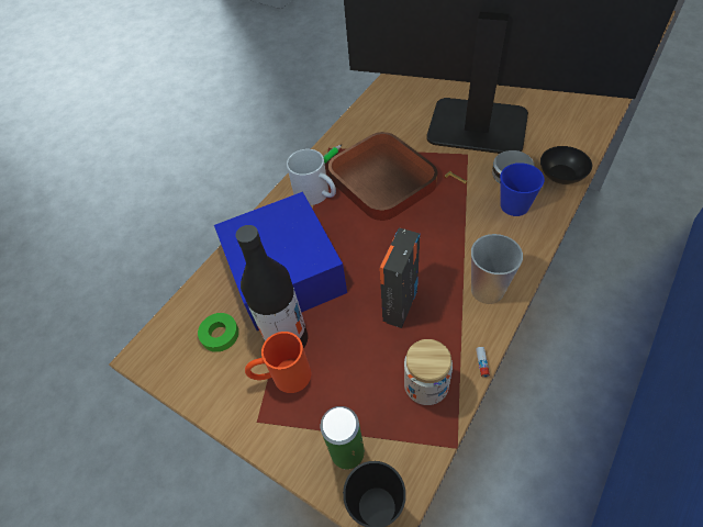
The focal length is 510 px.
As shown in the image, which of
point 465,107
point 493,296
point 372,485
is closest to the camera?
point 372,485

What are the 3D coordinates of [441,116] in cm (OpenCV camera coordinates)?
(21.6, -35.3, 123.9)

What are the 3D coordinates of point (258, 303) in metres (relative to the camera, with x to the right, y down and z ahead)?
(-0.137, 0.059, 0.760)

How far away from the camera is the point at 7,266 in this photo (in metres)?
2.03

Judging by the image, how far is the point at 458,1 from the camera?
99.8 cm

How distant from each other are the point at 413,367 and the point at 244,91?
2174mm

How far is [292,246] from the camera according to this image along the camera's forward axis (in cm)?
92.9

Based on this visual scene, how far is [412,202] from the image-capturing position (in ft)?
3.56

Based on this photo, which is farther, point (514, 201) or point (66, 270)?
point (66, 270)

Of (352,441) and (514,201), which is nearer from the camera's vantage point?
(352,441)

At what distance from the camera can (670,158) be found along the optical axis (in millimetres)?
2091

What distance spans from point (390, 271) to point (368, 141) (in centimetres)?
49.0

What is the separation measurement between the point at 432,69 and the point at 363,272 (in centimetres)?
48.9

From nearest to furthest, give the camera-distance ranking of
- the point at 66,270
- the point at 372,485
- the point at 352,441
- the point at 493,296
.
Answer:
the point at 352,441
the point at 372,485
the point at 493,296
the point at 66,270

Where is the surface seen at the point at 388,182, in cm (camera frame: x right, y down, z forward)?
(8.1, -17.8, 113.3)

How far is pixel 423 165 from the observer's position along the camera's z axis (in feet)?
3.73

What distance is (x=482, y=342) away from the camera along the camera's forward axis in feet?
2.94

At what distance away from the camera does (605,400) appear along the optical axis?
5.050 ft

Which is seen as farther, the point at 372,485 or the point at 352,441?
the point at 372,485

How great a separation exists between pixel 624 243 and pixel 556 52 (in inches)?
42.57

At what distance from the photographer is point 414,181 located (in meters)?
1.13

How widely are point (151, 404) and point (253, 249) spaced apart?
1.18 metres

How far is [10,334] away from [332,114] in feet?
5.22
